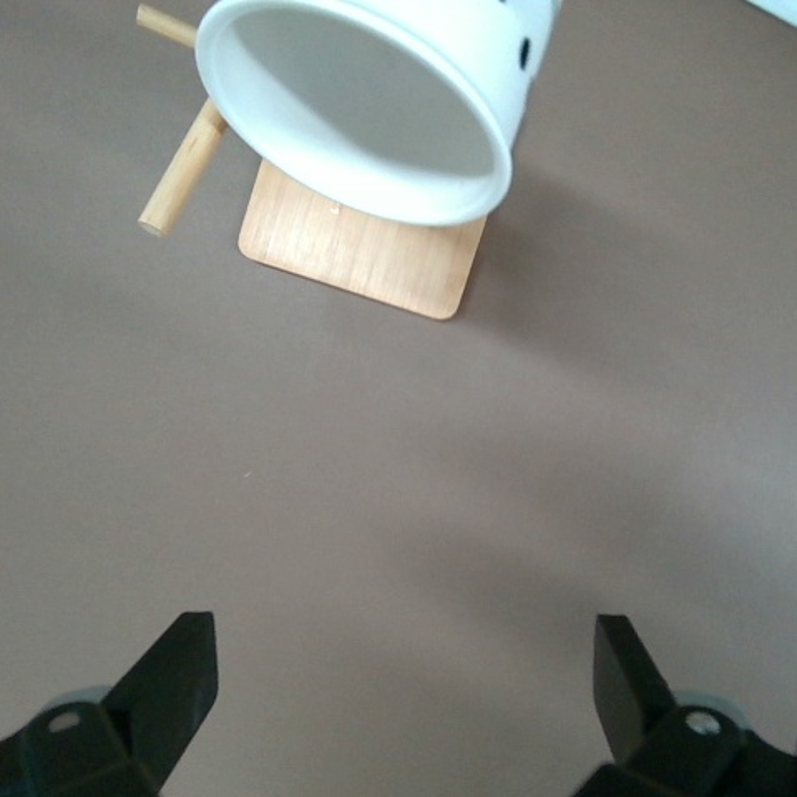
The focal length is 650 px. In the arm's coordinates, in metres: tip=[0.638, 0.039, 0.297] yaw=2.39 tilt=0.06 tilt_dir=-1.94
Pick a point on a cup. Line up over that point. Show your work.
Cup: pixel (356, 98)
Going straight down, the gripper lands at: (441, 478)
Offset right in the picture: about -0.018 m
Offset up in the picture: about 0.163 m
Picture right, in the arm's axes = (cos(yaw), sin(yaw)) = (cos(2.39), sin(2.39)) = (-0.731, 0.683)
Picture up, in the arm's axes = (-sin(yaw), cos(yaw)) = (-0.683, -0.731)
Move = offset right * picture right + offset up * picture up = -0.018 * (-0.731, 0.683) + 0.163 * (-0.683, -0.731) = (-0.098, -0.131) m
New position = tip + move = (0.638, 0.039) + (-0.098, -0.131) = (0.540, -0.092) m
Distance to move = sqrt((-0.098)^2 + (-0.131)^2) = 0.164 m
Lined up already (within 0.02 m)? 0.164 >= 0.02, so no
